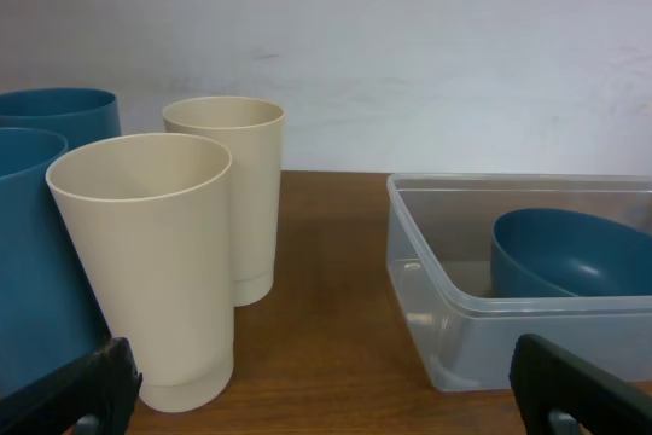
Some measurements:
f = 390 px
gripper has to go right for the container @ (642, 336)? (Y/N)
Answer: Y
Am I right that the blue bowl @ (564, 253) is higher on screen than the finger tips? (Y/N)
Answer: Y.
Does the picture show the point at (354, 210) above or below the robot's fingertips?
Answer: The point at (354, 210) appears above the robot's fingertips in the picture.
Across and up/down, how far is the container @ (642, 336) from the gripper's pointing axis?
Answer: Aligning the claw with the container @ (642, 336) in the gripper's frame takes 211 millimetres to the right and 113 millimetres down.
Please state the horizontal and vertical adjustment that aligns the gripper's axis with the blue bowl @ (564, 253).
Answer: Move 246 millimetres to the right and 138 millimetres down.
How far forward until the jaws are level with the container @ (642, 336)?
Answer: Roughly 128 millimetres.
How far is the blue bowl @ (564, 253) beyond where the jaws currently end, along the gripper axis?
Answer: Estimated 277 millimetres.
